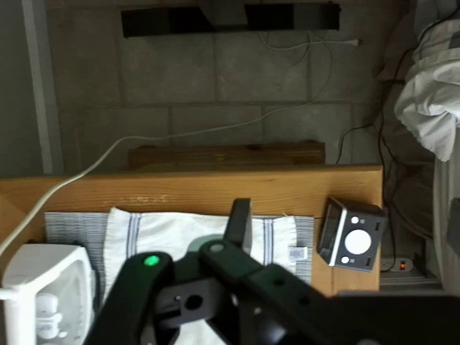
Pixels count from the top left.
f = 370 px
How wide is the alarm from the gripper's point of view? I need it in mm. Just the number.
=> 96
